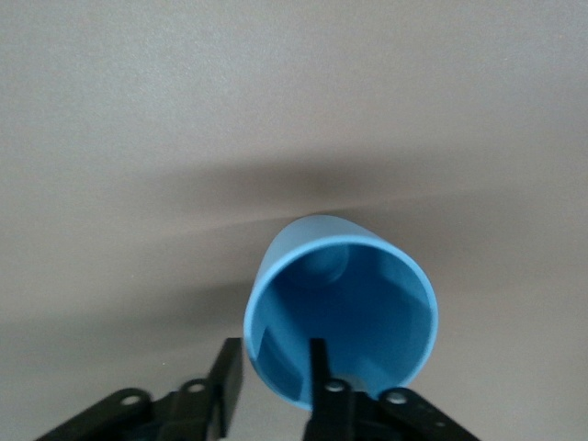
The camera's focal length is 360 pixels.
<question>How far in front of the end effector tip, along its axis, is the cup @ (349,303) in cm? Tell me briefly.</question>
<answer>4.2 cm more.</answer>
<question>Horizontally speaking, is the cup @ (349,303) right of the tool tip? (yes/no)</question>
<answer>yes</answer>
